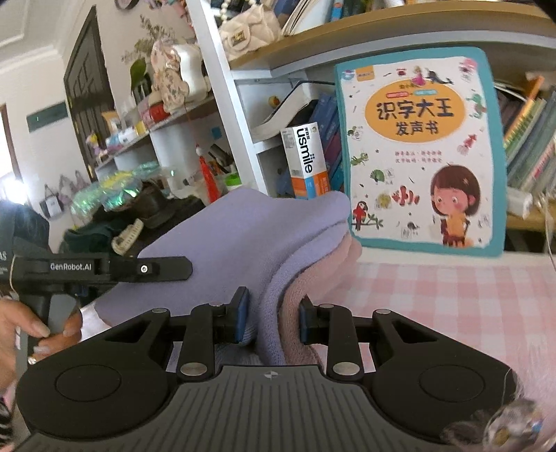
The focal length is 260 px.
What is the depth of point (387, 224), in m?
0.337
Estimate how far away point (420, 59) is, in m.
0.250
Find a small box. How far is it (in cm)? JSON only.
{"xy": [302, 140], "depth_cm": 40.0}
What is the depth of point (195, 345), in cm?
6.7
